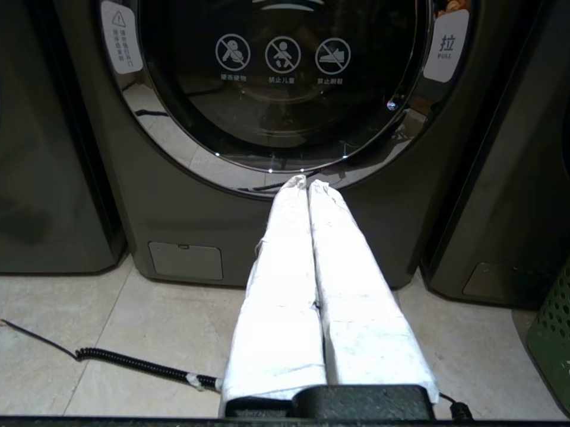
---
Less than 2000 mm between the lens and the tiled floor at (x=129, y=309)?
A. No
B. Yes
B. Yes
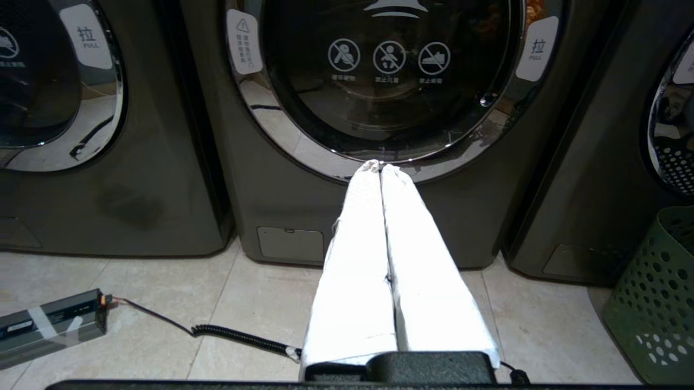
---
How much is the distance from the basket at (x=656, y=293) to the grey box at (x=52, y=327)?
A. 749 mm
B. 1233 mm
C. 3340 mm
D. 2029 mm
B. 1233 mm
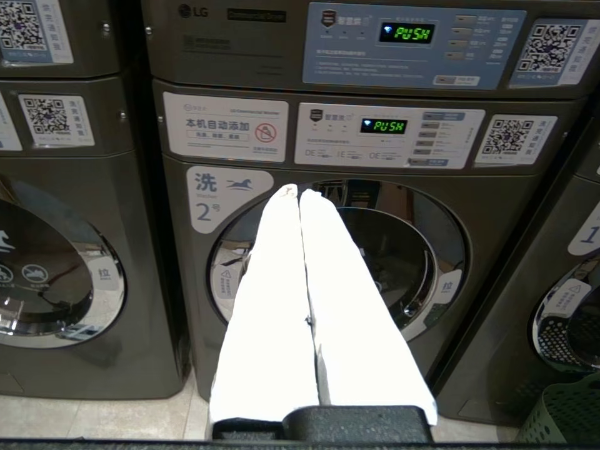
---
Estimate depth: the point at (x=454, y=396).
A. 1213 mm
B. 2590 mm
A. 1213 mm
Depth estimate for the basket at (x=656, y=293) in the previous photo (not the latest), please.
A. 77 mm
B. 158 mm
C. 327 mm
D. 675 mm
D. 675 mm
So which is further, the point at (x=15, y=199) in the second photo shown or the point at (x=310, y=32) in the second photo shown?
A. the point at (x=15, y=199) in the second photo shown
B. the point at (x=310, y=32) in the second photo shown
A. the point at (x=15, y=199) in the second photo shown
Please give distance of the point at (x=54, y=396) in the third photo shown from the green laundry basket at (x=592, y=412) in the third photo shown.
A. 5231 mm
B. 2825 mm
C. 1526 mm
C. 1526 mm
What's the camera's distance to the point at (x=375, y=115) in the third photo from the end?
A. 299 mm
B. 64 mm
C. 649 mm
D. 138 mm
C. 649 mm
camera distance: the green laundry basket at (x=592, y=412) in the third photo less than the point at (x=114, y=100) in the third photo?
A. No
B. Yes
A. No
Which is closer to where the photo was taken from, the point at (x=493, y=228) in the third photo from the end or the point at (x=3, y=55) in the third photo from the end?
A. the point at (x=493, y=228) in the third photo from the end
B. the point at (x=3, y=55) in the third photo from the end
B. the point at (x=3, y=55) in the third photo from the end
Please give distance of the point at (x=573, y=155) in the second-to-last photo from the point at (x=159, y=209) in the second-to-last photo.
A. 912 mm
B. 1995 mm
A. 912 mm
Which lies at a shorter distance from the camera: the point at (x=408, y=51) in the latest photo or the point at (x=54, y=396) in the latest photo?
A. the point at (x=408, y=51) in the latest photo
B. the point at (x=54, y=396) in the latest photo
A. the point at (x=408, y=51) in the latest photo
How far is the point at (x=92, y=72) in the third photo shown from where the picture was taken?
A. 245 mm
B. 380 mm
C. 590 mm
C. 590 mm
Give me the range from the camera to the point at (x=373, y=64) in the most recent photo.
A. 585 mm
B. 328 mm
A. 585 mm
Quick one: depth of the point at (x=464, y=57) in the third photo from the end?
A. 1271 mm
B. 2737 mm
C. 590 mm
C. 590 mm
